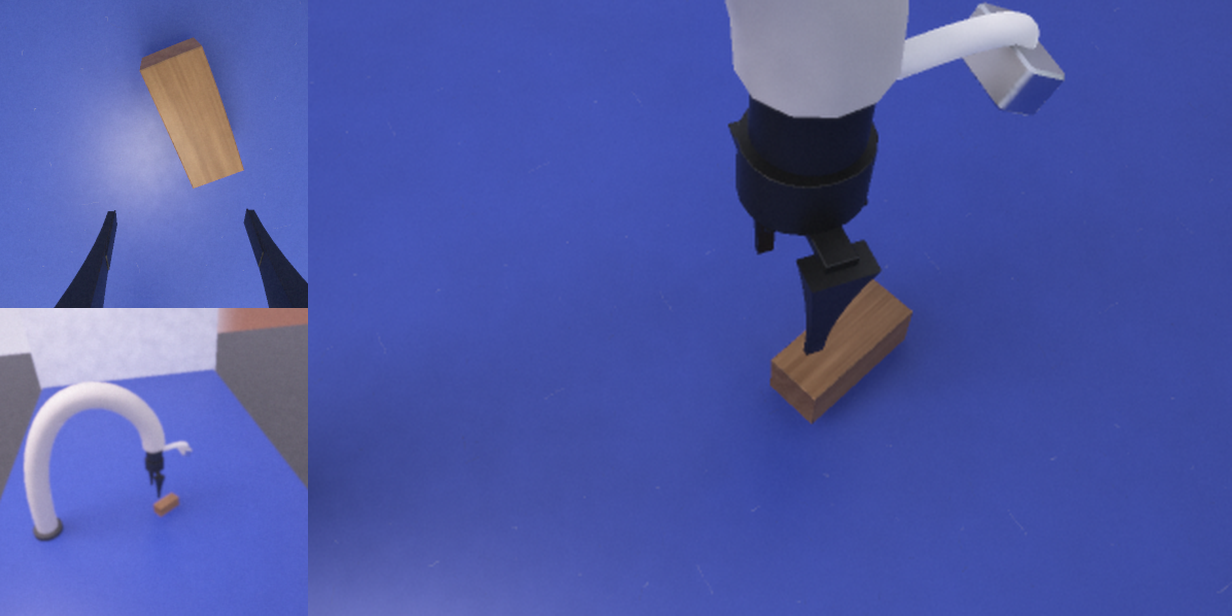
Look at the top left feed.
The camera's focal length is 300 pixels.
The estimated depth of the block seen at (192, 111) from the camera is 6.3 in.
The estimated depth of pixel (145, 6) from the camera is 6.4 in.
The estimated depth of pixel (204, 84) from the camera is 6.0 in.
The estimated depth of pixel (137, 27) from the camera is 6.6 in.
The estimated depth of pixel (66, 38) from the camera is 6.7 in.
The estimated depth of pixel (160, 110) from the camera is 6.3 in.
